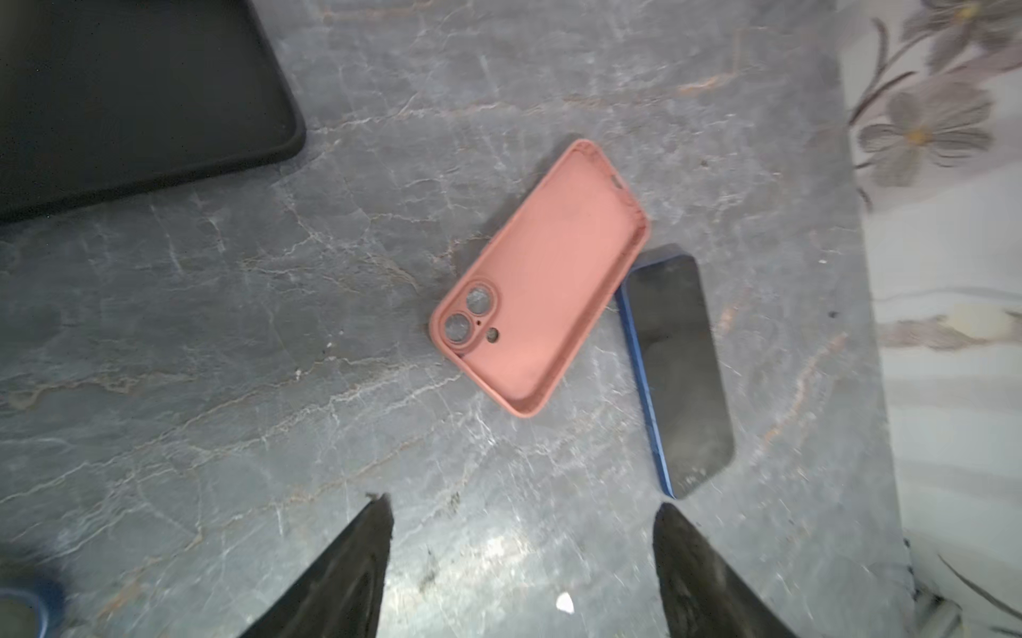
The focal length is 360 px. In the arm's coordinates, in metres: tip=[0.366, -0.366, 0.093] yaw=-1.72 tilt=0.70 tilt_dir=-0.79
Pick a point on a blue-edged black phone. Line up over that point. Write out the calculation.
Blue-edged black phone: pixel (678, 376)
Going straight down, the gripper lands at: (436, 440)
Error right in the image ≈ 0.158 m
Error up in the image ≈ 0.023 m
Image right, in the arm's axes = (cos(yaw), sin(yaw)) = (cos(-1.72), sin(-1.72)) = (-0.149, -0.989)
Image up, in the arm's axes = (-sin(yaw), cos(yaw)) = (0.989, -0.149)
Move = error right * image right + error up * image up = 0.158 * (-0.149, -0.989) + 0.023 * (0.989, -0.149) = (-0.001, -0.160) m
Goal = tip + move = (0.366, -0.366) + (-0.001, -0.160) = (0.365, -0.526) m
Distance to move = sqrt((-0.001)^2 + (-0.160)^2) = 0.160 m
Already lined up (within 0.02 m)? 0.160 >= 0.02, so no
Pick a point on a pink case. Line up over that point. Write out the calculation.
Pink case: pixel (545, 275)
Going straight down, the gripper lands at: (436, 440)
Error right in the image ≈ 0.063 m
Error up in the image ≈ 0.081 m
Image right, in the arm's axes = (cos(yaw), sin(yaw)) = (cos(-1.72), sin(-1.72)) = (-0.149, -0.989)
Image up, in the arm's axes = (-sin(yaw), cos(yaw)) = (0.989, -0.149)
Move = error right * image right + error up * image up = 0.063 * (-0.149, -0.989) + 0.081 * (0.989, -0.149) = (0.071, -0.074) m
Goal = tip + move = (0.366, -0.366) + (0.071, -0.074) = (0.437, -0.440) m
Distance to move = sqrt(0.071^2 + (-0.074)^2) = 0.103 m
Already lined up (within 0.02 m)? 0.103 >= 0.02, so no
